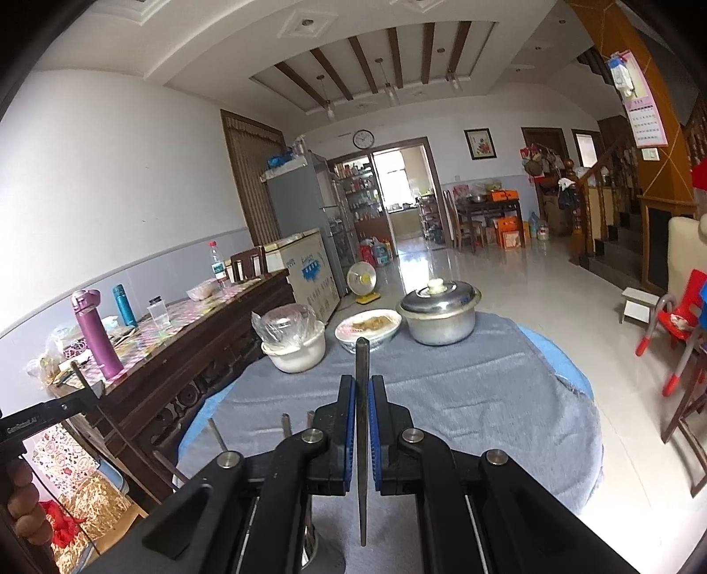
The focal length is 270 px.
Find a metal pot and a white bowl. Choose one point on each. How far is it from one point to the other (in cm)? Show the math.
Metal pot: at (440, 313), depth ≈ 60.4 cm
White bowl: at (300, 359), depth ≈ 68.0 cm
Offset in the image plane ≈ 35.7 cm
Depth offset = 68.0 − 60.4 = 7.6 cm
Distance = √(offset in the image plane² + depth offset²) = √(35.7² + 7.6²) = 36.5 cm
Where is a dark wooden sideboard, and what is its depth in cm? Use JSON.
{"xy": [153, 403], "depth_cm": 46.6}
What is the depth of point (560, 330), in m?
1.469
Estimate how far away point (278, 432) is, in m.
0.491
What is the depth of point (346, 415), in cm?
9.4
